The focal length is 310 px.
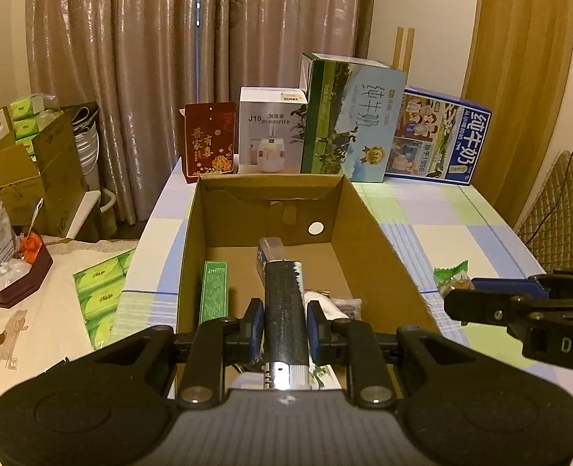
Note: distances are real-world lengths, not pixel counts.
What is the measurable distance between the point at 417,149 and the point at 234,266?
0.53m

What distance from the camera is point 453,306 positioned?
158 millimetres

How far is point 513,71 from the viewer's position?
2.090 ft

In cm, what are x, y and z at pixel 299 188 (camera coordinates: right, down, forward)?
(1.9, -6.3, 43.8)

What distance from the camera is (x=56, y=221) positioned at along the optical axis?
877mm

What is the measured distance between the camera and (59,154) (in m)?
0.91

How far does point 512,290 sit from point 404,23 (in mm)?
1197

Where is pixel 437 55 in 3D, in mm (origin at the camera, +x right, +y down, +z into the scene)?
(483, -567, 770)

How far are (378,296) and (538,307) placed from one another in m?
0.24

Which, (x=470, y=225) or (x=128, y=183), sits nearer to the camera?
(x=470, y=225)

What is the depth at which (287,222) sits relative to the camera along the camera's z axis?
0.47 m

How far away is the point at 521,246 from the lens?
55.2 centimetres

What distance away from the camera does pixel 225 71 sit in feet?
4.31

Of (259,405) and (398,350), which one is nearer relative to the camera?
(259,405)

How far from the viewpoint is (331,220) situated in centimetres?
48.5

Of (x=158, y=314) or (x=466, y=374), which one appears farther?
(x=158, y=314)

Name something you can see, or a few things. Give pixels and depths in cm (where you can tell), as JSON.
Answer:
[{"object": "red box", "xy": [209, 142], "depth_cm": 60.1}, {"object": "green tissue pack", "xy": [100, 290], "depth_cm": 60.2}, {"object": "white humidifier box", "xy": [272, 130], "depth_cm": 59.5}, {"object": "silver tube", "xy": [284, 316]}, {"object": "cardboard box", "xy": [196, 234]}]

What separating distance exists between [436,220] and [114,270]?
0.75 metres
